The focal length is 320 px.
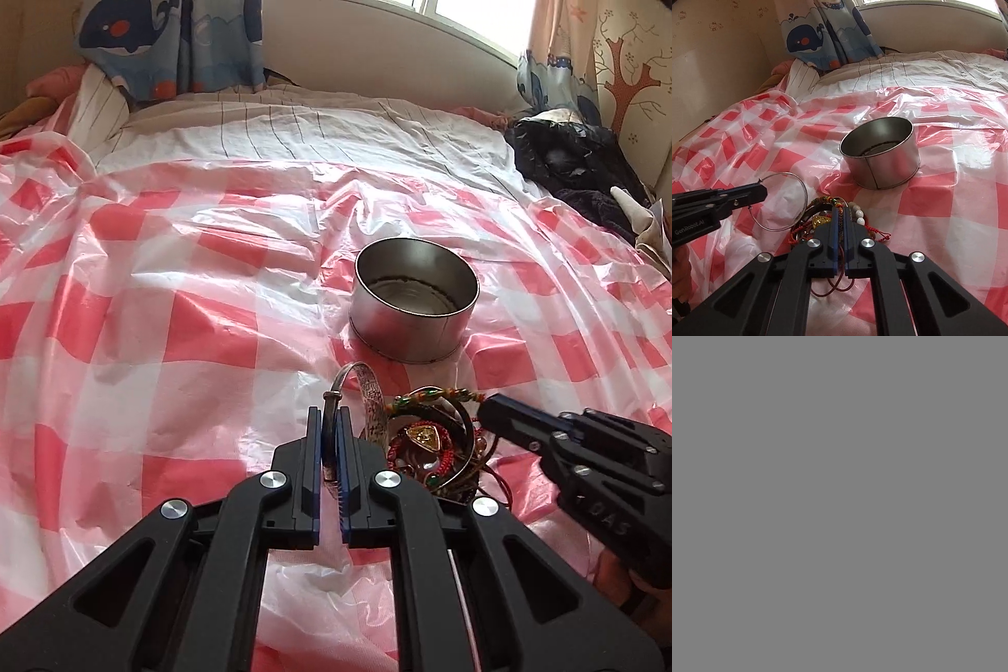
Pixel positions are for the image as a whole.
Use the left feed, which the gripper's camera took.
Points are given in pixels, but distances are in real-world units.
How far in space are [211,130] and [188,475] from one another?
2.147 ft

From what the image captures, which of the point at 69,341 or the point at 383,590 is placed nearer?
the point at 383,590

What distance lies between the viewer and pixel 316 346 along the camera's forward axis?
0.21 meters

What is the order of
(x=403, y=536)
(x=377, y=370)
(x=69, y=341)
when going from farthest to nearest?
(x=377, y=370), (x=69, y=341), (x=403, y=536)

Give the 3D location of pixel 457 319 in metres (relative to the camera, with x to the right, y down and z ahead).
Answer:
(0.084, -0.012, 0.210)

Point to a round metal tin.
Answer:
(414, 303)

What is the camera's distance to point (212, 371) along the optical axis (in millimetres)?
169

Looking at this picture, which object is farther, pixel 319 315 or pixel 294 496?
pixel 319 315

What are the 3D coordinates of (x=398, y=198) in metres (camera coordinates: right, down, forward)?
(0.086, -0.183, 0.393)

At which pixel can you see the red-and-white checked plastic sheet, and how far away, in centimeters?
[118, 310], 17.7 centimeters

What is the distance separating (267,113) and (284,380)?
0.68m

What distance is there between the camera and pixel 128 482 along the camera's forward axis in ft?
0.40

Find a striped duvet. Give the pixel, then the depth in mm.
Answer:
(300, 130), 561 mm

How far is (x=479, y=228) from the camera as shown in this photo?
0.38 metres

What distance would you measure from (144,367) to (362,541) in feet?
0.51

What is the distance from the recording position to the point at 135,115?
0.50 meters

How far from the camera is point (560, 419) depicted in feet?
0.44

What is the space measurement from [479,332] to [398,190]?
255 millimetres

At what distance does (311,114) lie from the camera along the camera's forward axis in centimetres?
59.7

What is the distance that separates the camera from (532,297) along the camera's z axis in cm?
29.4
